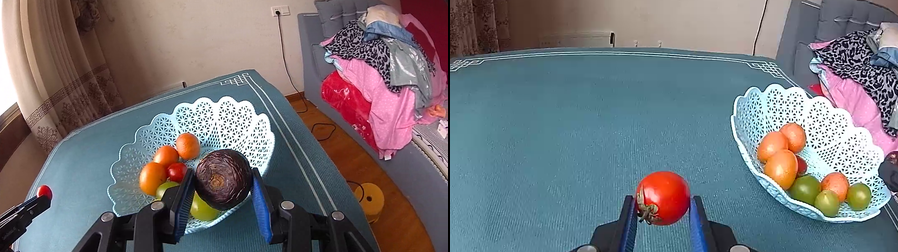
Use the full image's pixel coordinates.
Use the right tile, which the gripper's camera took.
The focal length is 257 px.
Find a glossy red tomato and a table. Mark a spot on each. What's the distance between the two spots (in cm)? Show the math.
Glossy red tomato: pixel (663, 199), depth: about 11.7 cm
Table: pixel (517, 160), depth: about 24.4 cm
Offset in the image plane: about 15.5 cm
Depth offset = 24.4 - 11.7 = 12.7 cm
Distance = sqrt(offset in the image plane^2 + depth offset^2) = sqrt(15.5^2 + 12.7^2) = 20.0 cm
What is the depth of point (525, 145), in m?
0.262
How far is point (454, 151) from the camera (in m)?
0.231
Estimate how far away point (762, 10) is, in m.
1.414
